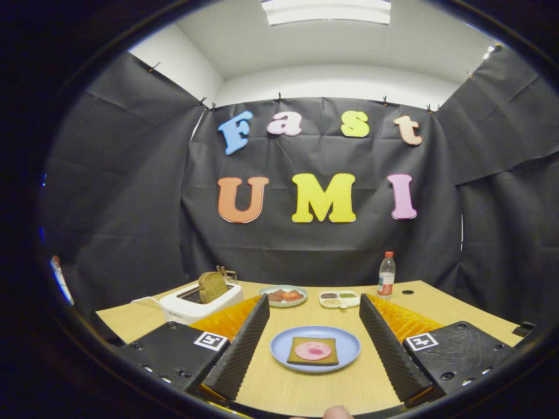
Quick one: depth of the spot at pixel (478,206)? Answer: approximately 0.597 m
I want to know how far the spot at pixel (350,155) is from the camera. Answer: approximately 1.029 m
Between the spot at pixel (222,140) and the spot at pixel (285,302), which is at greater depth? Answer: the spot at pixel (222,140)
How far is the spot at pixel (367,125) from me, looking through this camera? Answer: approximately 1.022 m
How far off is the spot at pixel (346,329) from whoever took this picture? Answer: approximately 0.407 m
